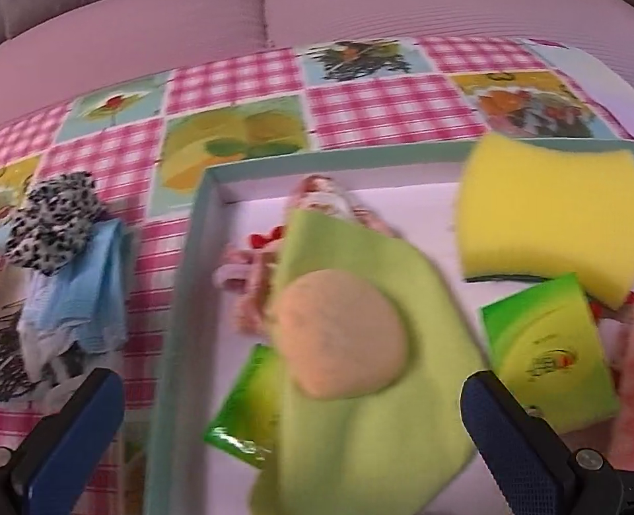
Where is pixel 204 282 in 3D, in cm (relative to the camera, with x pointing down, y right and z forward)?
(1.3, -5.7, 20.0)

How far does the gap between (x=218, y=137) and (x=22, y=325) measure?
0.194 m

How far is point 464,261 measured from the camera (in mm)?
183

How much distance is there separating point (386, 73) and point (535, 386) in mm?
287

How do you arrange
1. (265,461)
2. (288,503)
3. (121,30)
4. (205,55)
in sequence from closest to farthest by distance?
(288,503) < (265,461) < (205,55) < (121,30)

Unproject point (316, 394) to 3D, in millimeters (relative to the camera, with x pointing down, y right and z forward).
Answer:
(46, 0, 132)

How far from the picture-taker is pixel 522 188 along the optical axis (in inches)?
6.65

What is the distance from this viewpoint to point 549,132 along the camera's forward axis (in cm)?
26.2

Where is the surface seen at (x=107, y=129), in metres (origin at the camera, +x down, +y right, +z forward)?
(-0.117, -0.189, 0.320)

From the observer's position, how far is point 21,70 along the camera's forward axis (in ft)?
1.624

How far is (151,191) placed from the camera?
0.865 feet

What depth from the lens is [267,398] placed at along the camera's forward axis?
147 millimetres

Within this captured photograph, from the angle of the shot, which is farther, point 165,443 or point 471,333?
point 471,333

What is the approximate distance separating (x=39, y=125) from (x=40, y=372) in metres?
0.311

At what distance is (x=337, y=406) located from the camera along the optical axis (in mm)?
134

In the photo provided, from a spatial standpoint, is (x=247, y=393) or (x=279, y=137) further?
(x=279, y=137)

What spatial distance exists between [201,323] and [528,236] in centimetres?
15.8

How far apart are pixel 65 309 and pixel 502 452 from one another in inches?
8.04

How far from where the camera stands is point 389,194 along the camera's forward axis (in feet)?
0.766

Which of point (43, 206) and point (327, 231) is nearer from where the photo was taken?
point (327, 231)

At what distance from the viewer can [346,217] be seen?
0.175 meters

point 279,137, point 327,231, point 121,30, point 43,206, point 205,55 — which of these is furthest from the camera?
point 121,30

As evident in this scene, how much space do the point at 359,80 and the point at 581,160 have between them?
0.704ft
